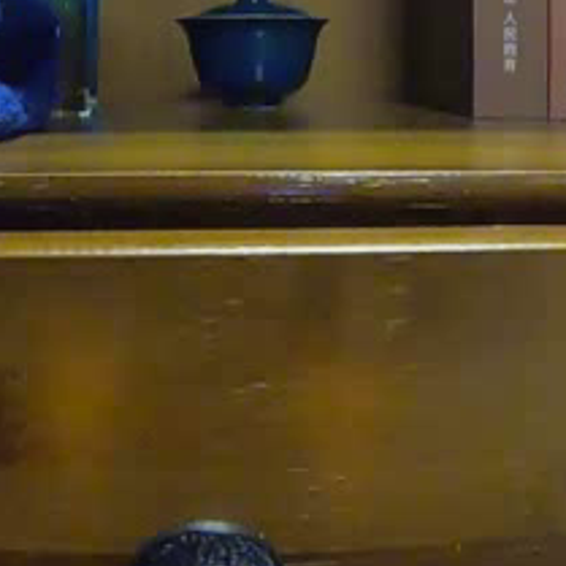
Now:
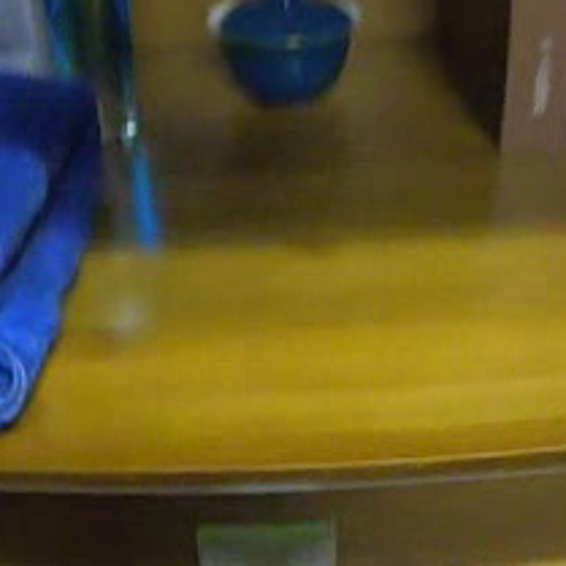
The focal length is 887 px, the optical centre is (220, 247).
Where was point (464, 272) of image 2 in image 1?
[445, 139]
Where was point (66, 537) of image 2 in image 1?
out of view
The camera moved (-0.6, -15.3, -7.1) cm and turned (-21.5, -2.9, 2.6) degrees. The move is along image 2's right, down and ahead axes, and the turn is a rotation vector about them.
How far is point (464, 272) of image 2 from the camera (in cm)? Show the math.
Match in image 1: (445, 139)
Lens distortion: too large to triangulate
Estimated depth ≈ 31.2 cm
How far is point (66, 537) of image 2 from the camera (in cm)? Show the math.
Match in image 1: out of view, so can't triangulate
Estimated depth ≈ 34.6 cm
